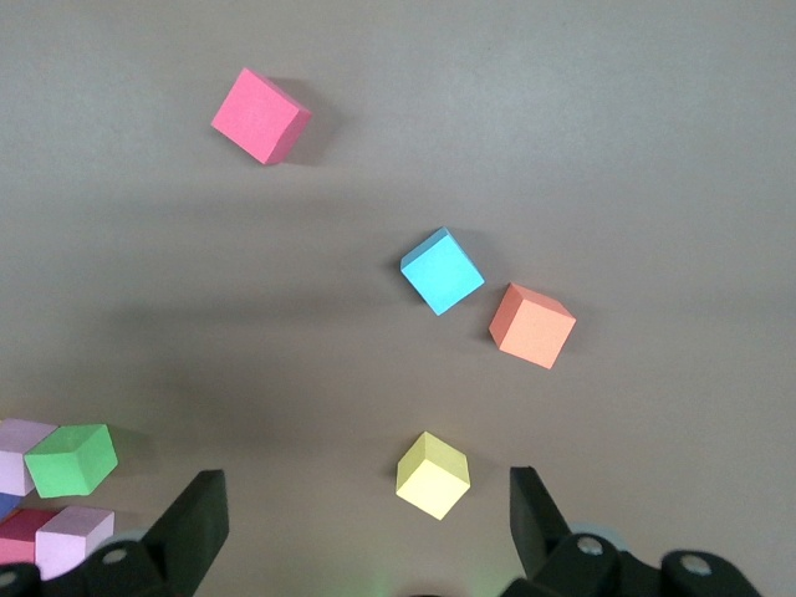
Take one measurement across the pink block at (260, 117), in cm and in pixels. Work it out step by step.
Actual size ≈ 6.3 cm
Edge pixels: (240, 146), (281, 90)
Apparent size = √((281 - 240)² + (146 - 90)²) = 69 px
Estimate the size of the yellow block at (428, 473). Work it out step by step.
Actual size ≈ 8.2 cm
Edge pixels: (403, 458), (462, 494)
Apparent size = √((462 - 403)² + (494 - 458)²) = 69 px
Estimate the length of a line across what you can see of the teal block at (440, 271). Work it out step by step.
Actual size ≈ 5.8 cm
Edge pixels: (417, 290), (464, 253)
Apparent size = √((464 - 417)² + (290 - 253)²) = 60 px
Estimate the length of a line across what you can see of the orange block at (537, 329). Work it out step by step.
Actual size ≈ 7.7 cm
Edge pixels: (498, 310), (564, 342)
Apparent size = √((564 - 498)² + (342 - 310)²) = 73 px
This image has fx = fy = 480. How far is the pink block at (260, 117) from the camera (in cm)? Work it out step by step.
Depth = focal length × actual size / apparent size = 480 × 6.3 / 69 = 43.8 cm
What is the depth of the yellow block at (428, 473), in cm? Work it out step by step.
Depth = focal length × actual size / apparent size = 480 × 8.2 / 69 = 57.0 cm
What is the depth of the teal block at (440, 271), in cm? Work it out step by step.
Depth = focal length × actual size / apparent size = 480 × 5.8 / 60 = 46.4 cm
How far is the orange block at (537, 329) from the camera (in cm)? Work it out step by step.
Depth = focal length × actual size / apparent size = 480 × 7.7 / 73 = 50.6 cm
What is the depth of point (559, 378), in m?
0.564
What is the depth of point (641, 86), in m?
0.470
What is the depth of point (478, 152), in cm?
49.3
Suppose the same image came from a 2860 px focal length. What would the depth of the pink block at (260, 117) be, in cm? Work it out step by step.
Depth = focal length × actual size / apparent size = 2860 × 6.3 / 69 = 261.1 cm
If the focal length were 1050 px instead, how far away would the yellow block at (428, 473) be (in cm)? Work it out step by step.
Depth = focal length × actual size / apparent size = 1050 × 8.2 / 69 = 124.8 cm
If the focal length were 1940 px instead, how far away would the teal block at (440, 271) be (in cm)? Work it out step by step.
Depth = focal length × actual size / apparent size = 1940 × 5.8 / 60 = 187.5 cm
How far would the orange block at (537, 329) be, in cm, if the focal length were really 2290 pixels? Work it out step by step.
Depth = focal length × actual size / apparent size = 2290 × 7.7 / 73 = 241.5 cm
